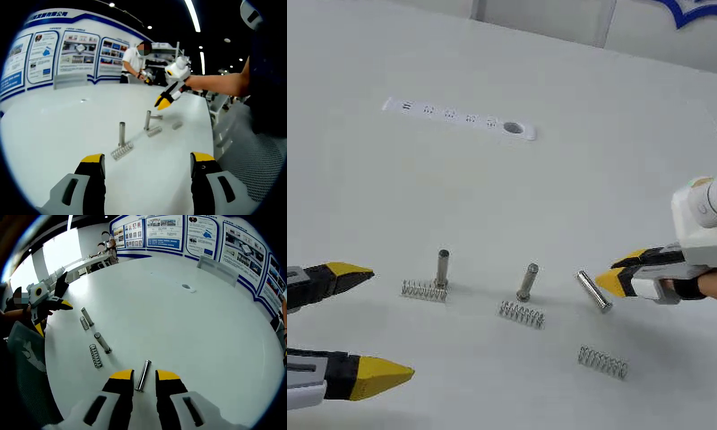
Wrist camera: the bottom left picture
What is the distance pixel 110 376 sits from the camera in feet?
0.484

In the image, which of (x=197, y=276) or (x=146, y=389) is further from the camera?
(x=197, y=276)

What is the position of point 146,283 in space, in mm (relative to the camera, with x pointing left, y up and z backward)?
(-5, 180, -376)

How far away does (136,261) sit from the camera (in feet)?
2.362

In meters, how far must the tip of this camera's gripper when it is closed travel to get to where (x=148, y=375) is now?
0.036

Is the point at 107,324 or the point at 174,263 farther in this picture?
the point at 174,263

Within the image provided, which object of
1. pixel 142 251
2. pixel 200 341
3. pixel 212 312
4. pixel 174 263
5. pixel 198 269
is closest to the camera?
pixel 200 341

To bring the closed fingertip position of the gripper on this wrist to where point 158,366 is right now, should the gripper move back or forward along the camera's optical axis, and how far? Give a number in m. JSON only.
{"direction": "forward", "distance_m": 0.036}

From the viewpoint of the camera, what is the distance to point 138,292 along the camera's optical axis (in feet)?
1.071

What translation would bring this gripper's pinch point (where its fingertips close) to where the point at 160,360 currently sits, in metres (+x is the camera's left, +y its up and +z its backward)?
(-0.025, -0.004, -0.043)

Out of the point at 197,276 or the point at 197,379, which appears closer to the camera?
the point at 197,379

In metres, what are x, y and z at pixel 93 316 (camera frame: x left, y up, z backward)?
(0.156, 0.027, -0.251)

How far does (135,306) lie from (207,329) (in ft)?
0.703

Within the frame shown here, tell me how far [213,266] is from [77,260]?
4.417 meters

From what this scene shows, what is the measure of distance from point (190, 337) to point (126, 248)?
3816mm

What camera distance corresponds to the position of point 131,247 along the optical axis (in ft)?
7.807

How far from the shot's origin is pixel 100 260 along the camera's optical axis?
1.533 m

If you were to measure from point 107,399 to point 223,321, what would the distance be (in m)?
0.343

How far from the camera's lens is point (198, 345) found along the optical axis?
18.5 centimetres

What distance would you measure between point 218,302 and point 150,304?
0.949 ft

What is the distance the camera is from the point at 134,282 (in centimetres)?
38.5

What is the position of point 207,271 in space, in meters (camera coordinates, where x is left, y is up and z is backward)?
(-0.574, 0.502, -0.637)

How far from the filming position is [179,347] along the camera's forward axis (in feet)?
0.605

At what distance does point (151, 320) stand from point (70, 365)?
229 millimetres

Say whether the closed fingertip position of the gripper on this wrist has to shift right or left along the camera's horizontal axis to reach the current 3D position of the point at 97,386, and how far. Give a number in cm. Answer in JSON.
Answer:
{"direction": "left", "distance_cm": 9.2}

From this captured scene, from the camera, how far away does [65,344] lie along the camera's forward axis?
7.36 inches

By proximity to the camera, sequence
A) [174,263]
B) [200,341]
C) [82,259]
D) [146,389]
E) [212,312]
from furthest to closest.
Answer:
[82,259], [174,263], [212,312], [200,341], [146,389]
